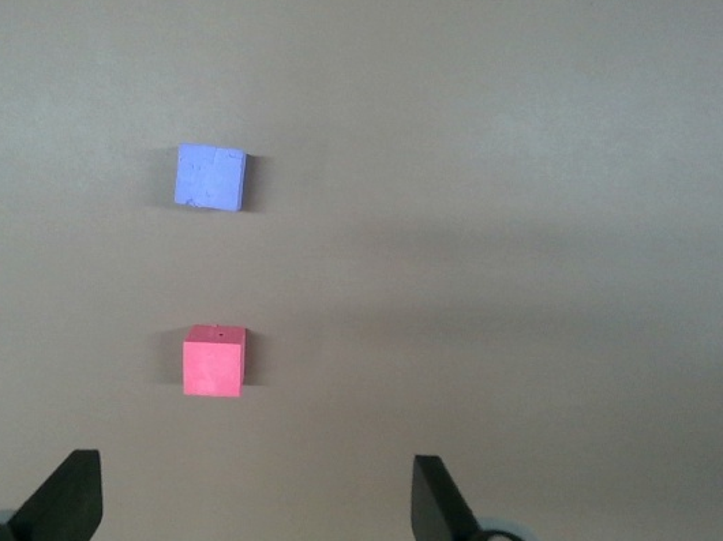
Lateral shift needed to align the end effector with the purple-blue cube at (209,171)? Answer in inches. Left 2.7 inches.
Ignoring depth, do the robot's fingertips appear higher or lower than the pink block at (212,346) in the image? Lower.
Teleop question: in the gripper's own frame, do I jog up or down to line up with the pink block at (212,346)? Down.
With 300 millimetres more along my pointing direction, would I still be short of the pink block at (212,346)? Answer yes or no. Yes.
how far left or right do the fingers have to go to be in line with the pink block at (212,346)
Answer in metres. Left 0.071 metres.
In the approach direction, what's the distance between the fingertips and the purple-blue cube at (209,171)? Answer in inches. 14.1 inches.
